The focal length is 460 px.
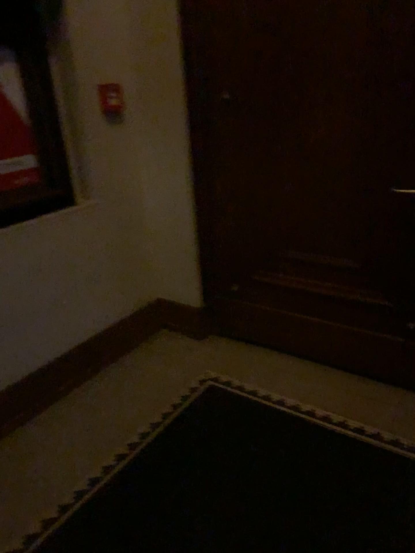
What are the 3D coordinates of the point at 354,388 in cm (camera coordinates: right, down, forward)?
(77, 62, 238)

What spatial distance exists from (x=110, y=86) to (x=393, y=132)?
4.82 feet

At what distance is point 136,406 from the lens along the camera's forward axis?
2.38 m

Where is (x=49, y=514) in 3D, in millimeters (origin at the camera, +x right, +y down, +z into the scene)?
(-616, 957, 1798)

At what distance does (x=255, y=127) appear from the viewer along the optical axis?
235cm

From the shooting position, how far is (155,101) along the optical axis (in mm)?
2557

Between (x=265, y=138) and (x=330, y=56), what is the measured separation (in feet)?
1.58

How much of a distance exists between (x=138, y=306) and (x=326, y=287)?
1226 mm

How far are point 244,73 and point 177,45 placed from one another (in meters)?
0.41

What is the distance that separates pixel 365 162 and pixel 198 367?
1.43 m

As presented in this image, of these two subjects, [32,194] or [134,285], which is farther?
[134,285]

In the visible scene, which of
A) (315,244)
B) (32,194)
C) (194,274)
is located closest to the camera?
(32,194)

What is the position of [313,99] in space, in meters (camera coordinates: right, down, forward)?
(0.50, -0.80, 2.14)

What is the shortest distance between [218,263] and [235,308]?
301 mm

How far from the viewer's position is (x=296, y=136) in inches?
88.7

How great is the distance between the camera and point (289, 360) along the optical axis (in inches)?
104

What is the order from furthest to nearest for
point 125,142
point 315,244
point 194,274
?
point 194,274, point 125,142, point 315,244

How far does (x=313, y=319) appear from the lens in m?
2.55

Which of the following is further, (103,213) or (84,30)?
(103,213)

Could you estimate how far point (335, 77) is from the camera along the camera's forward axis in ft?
6.72

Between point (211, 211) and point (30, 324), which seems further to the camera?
point (211, 211)

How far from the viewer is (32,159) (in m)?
2.27

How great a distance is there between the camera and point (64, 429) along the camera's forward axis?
2.24m
